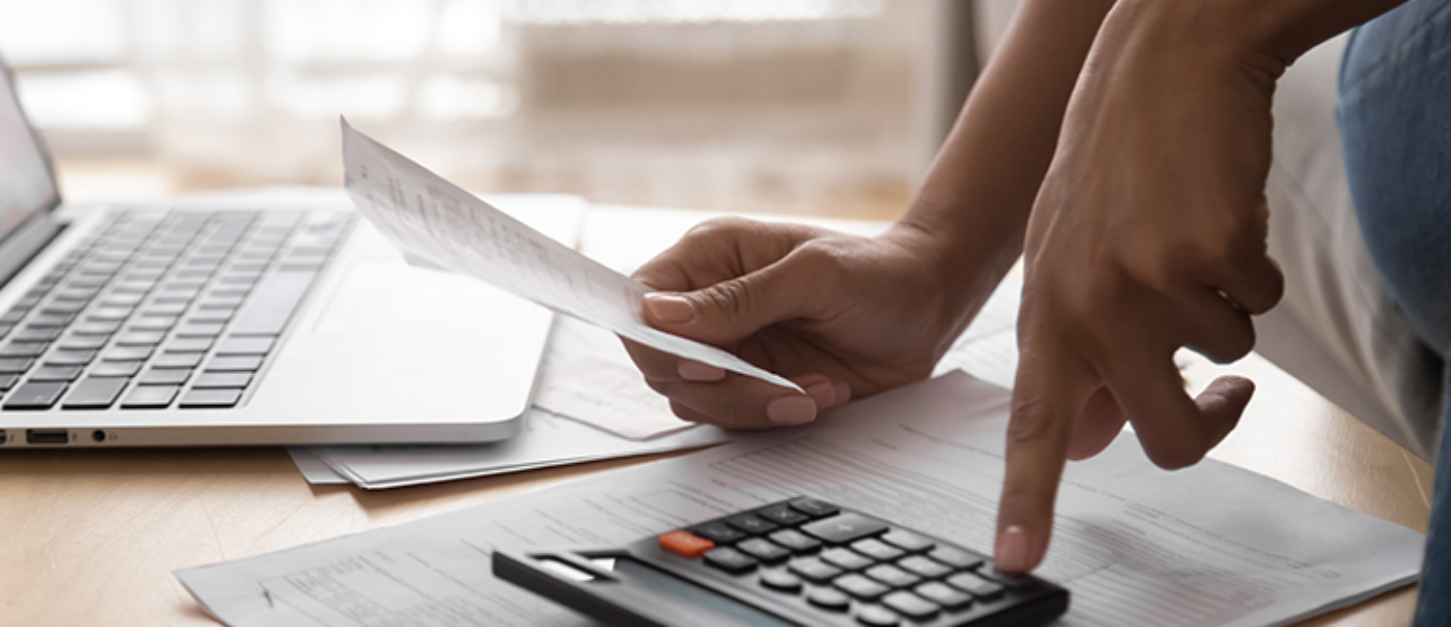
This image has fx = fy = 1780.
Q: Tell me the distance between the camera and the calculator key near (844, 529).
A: 55.3 centimeters
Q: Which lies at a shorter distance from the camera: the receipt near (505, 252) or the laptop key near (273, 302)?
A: The receipt
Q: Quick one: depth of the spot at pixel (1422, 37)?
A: 62.5 centimeters
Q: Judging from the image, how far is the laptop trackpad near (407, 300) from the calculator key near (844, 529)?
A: 32.4 centimeters
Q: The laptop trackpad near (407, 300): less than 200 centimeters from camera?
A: Yes
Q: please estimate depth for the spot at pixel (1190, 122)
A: 55.0 centimeters
